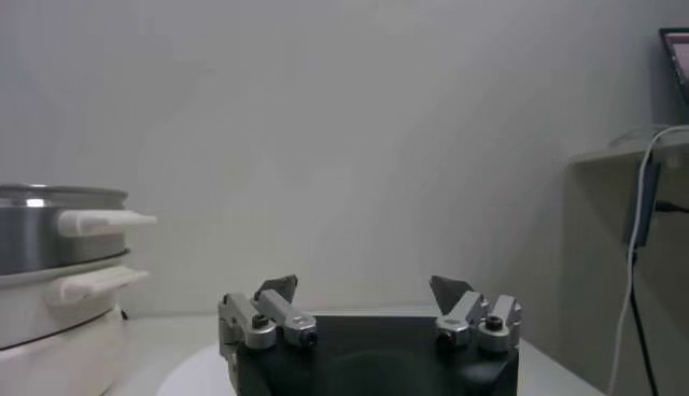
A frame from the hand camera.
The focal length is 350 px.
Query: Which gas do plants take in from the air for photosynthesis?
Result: Carbon dioxide
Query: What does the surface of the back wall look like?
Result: The wall is plain and pale grey, with no bold pattern on it.
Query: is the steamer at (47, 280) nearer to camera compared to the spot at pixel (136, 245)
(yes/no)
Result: yes
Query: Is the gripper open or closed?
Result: It is open.
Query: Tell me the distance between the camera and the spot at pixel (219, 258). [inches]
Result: 26.5 in
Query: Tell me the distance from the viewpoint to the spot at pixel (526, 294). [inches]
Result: 30.5 in
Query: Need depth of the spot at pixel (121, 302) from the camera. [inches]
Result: 25.7 in
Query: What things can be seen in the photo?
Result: Stacked pot-like appliance, gripper, white table, wall, shelf, cables, part of a screen
